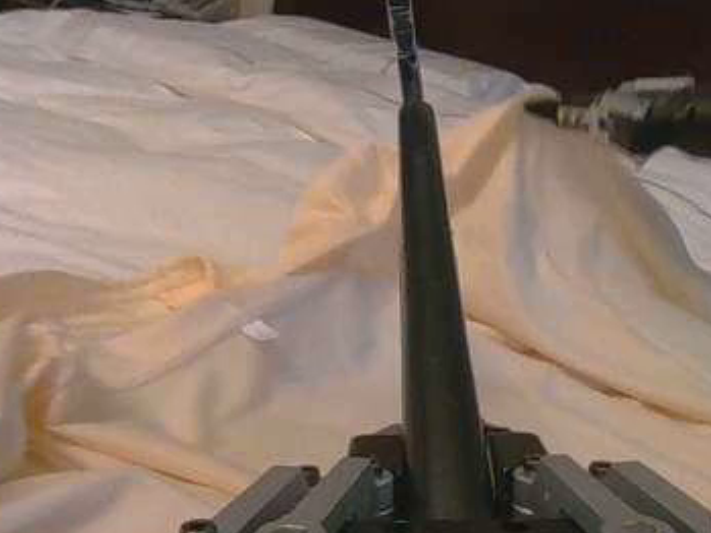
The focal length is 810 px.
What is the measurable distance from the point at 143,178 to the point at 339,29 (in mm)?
1516

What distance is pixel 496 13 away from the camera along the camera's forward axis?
2060 millimetres

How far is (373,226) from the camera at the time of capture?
22.00 inches

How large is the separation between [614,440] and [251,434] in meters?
0.222

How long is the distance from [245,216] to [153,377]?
33.5 centimetres

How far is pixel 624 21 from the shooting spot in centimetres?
186.6

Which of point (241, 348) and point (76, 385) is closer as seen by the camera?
point (76, 385)

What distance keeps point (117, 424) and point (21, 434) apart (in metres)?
0.056

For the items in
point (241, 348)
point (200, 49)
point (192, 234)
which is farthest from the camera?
point (200, 49)

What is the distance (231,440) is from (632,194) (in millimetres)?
341

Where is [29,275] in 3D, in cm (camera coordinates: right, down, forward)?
(-18.4, 0.5, 46.4)

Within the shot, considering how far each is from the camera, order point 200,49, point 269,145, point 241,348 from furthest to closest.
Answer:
point 200,49 > point 269,145 > point 241,348

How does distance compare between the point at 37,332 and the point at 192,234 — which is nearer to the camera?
the point at 37,332

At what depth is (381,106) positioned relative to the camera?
121.1cm

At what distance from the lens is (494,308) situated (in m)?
0.576

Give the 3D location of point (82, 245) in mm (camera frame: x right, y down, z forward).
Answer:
(-209, -16, 627)

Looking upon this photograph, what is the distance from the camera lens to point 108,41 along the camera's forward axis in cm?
145.7

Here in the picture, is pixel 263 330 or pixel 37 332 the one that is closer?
pixel 37 332

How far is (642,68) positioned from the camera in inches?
72.72

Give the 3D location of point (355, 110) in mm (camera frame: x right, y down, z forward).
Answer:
(1, -225, 1160)

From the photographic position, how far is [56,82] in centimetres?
116.7

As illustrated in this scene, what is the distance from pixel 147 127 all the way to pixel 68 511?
2.499 ft

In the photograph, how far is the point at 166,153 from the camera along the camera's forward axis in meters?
0.907
